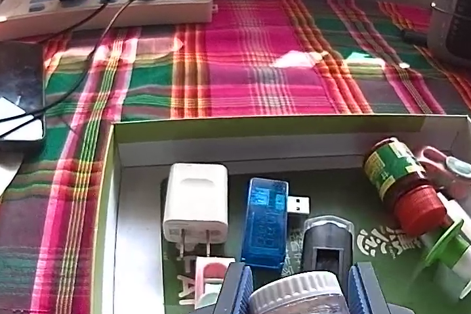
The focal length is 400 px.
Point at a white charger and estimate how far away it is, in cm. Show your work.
Position in the image: (197, 207)
Endpoints: (195, 163), (195, 247)
Span in the image = 247 - 163 = 84 px
Real span ≈ 4.5 cm
Distance = focal length · real span / span in the image = 400 · 4.5 / 84 = 21.4 cm
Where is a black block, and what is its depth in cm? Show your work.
Position in the image: (328, 243)
Endpoints: (302, 251), (353, 253)
Span in the image = √((353 - 302)² + (253 - 251)²) = 51 px
Real span ≈ 2.5 cm
Distance = focal length · real span / span in the image = 400 · 2.5 / 51 = 19.6 cm
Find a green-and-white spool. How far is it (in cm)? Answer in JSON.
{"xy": [462, 249], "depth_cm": 19.9}
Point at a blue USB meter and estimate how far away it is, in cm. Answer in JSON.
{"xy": [269, 220], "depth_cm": 20.6}
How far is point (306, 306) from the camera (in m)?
0.100
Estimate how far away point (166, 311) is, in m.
0.175
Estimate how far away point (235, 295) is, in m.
0.102
